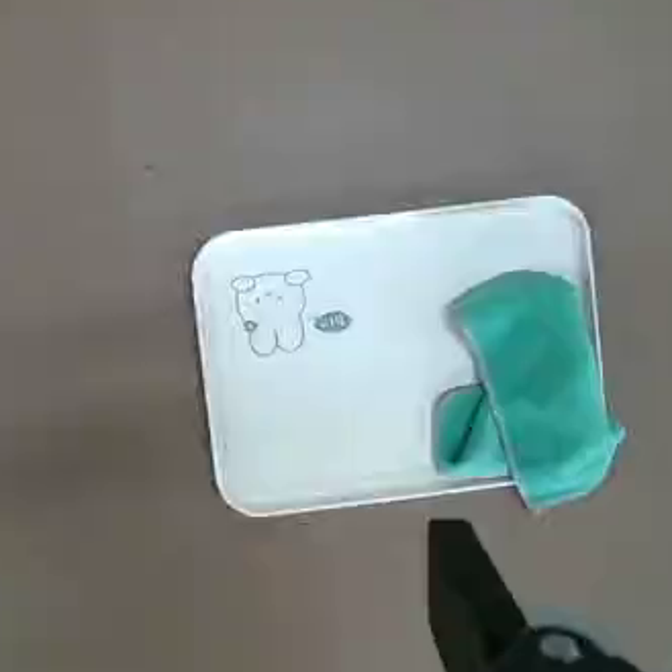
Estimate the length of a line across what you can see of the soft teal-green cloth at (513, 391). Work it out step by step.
True size ~ 17.4 cm
Edge pixels: (480, 286), (549, 506)
Size in the image = sqrt((549 - 480)**2 + (506 - 286)**2) = 231 px
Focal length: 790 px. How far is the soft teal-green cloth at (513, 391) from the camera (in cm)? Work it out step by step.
Distance from the camera = focal length * true size / size in the image = 790 * 17.4 / 231 = 59.5 cm
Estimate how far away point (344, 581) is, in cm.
61.8
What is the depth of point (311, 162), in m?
0.607
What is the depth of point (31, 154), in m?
0.600
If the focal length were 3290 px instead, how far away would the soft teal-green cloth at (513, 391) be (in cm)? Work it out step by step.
Distance from the camera = focal length * true size / size in the image = 3290 * 17.4 / 231 = 247.8 cm
